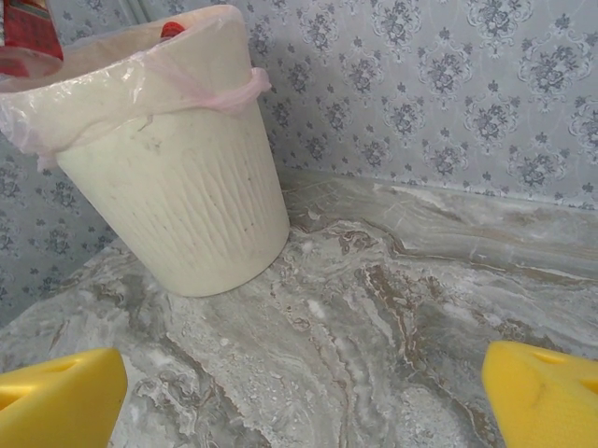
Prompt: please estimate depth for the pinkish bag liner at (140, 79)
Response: About 0.303 m

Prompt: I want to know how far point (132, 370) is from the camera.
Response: About 0.428 m

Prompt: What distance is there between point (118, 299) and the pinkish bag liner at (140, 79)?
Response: About 0.353 m

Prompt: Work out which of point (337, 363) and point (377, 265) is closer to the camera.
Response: Point (337, 363)

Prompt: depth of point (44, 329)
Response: About 0.521 m

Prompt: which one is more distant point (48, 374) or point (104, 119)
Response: Point (104, 119)

